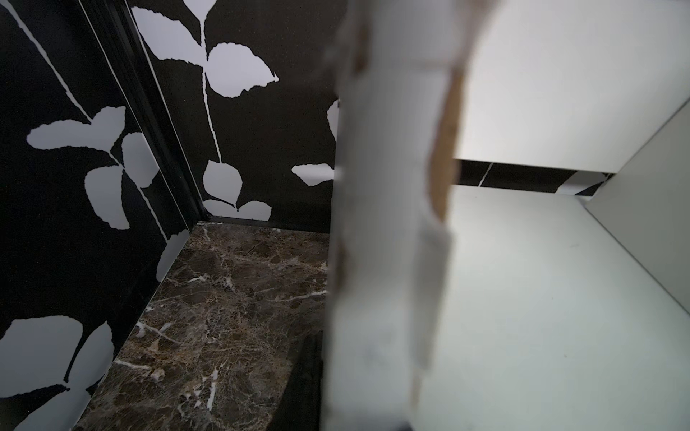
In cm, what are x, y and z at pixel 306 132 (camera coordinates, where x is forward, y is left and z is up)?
(37.0, 4.9, 11.0)

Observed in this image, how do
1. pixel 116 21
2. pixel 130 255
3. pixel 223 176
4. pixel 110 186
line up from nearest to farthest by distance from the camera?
pixel 116 21 → pixel 110 186 → pixel 130 255 → pixel 223 176

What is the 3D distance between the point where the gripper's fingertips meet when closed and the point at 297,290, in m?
0.305

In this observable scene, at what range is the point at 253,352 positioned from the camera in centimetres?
32.0

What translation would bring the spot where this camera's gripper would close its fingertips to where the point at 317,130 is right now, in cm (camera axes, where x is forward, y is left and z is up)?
(27.2, 3.3, 16.2)

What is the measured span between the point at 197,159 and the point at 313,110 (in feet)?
0.718

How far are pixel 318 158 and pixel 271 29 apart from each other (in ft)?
0.561

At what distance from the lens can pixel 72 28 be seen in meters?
0.255

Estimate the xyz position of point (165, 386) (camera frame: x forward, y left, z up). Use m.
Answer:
(0.288, 0.207, -0.198)

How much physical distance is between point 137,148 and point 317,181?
0.268 m

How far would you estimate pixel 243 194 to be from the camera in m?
0.456

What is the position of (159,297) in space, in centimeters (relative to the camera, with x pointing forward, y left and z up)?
(36.0, 26.8, -12.4)

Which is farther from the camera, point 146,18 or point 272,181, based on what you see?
point 272,181

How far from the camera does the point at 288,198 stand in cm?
45.6

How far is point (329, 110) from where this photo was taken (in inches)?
13.64

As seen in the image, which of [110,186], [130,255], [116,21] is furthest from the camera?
[130,255]

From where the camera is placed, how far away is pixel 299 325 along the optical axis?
0.348 metres

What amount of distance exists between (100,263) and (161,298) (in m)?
0.088

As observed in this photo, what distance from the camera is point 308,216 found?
483 mm

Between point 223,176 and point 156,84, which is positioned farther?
point 223,176

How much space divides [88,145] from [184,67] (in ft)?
0.470

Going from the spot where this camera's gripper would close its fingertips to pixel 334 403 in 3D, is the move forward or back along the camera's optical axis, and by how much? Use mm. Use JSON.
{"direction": "back", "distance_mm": 33}

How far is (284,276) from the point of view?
0.399 meters

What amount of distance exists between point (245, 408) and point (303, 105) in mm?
364

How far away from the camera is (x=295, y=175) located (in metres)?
0.423

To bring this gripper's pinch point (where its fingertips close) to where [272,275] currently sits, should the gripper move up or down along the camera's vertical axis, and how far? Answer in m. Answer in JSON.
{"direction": "down", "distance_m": 0.051}

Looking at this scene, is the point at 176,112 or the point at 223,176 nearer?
the point at 176,112
